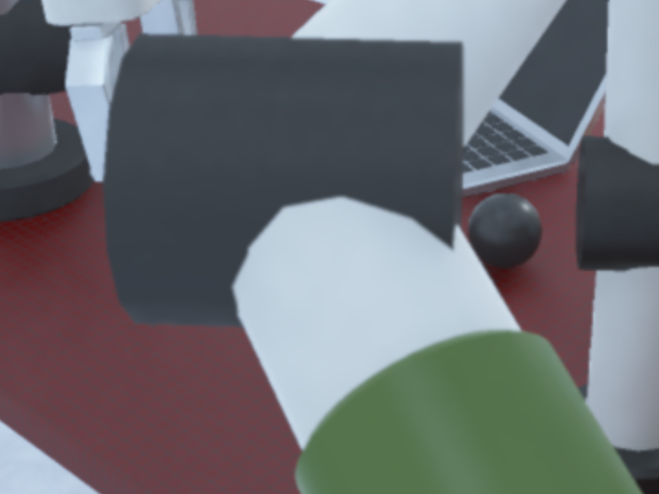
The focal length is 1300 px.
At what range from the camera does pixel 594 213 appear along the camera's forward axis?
0.66m

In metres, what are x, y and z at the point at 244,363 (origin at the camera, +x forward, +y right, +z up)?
(0.889, -0.057, -0.078)

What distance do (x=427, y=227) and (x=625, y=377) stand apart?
17.71 inches

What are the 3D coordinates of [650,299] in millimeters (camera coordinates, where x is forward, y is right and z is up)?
(683, 171, -28)

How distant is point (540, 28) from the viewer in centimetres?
41.5

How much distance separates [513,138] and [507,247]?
0.750 ft

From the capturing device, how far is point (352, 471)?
0.26m

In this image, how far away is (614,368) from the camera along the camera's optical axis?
2.346ft

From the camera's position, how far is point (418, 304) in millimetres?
278

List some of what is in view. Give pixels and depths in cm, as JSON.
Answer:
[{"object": "ball", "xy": [504, 231], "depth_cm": 94.8}]

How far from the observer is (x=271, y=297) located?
0.29 m

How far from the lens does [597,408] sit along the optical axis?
2.422ft

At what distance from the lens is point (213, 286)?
30.8 cm
